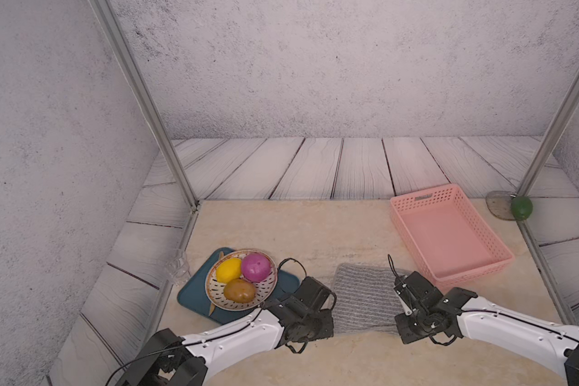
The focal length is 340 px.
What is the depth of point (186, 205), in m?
1.252
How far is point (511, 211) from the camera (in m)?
1.188
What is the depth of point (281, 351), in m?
0.889
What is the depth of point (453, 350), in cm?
89.2
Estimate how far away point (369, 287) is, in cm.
100.7
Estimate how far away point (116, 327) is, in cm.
84.9
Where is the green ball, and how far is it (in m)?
(522, 207), 1.164 m
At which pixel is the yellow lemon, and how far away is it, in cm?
(229, 269), 99.7 cm
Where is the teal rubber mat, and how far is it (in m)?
(194, 294), 0.991 m
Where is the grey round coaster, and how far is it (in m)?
(500, 203), 1.229 m
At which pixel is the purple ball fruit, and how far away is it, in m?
(255, 266), 0.975 m
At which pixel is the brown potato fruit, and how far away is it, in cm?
(240, 290), 94.0 cm
